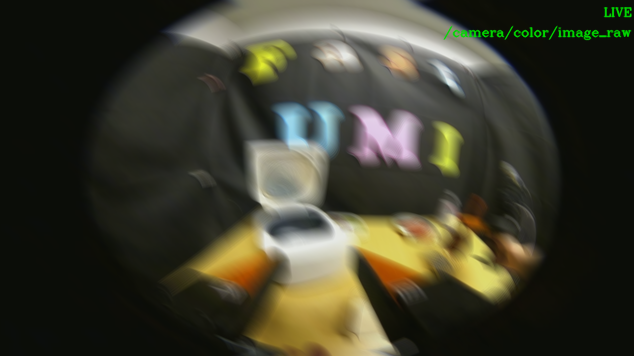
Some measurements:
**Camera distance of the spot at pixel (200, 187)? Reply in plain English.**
The camera is separated from the spot at pixel (200, 187) by 78.1 centimeters.

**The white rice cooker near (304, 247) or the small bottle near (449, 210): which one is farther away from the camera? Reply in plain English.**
Of the pair the white rice cooker near (304, 247) and the small bottle near (449, 210), the one farther out is the small bottle.

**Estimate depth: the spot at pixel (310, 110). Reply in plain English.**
Along the camera's viewing axis, the spot at pixel (310, 110) is 74.0 centimeters out.

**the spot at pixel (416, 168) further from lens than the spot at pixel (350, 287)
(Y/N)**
Y

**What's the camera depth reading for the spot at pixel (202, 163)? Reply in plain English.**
The camera depth at the spot at pixel (202, 163) is 78.2 centimeters.

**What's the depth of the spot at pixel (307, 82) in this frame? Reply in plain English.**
In camera coordinates, the spot at pixel (307, 82) has a depth of 69.1 centimeters.

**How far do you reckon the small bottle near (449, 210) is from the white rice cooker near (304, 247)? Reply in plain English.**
A straight line from the small bottle near (449, 210) to the white rice cooker near (304, 247) would be 73.1 centimeters long.

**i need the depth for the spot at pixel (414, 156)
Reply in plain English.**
The spot at pixel (414, 156) lies at roughly 73.1 centimeters from the camera.

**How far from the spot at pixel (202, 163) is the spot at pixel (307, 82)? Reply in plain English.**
As the crow flies, the spot at pixel (307, 82) to the spot at pixel (202, 163) is 81.0 centimeters.

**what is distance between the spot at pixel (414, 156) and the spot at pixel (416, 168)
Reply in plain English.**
The direct distance between the spot at pixel (414, 156) and the spot at pixel (416, 168) works out to 7.5 centimeters.

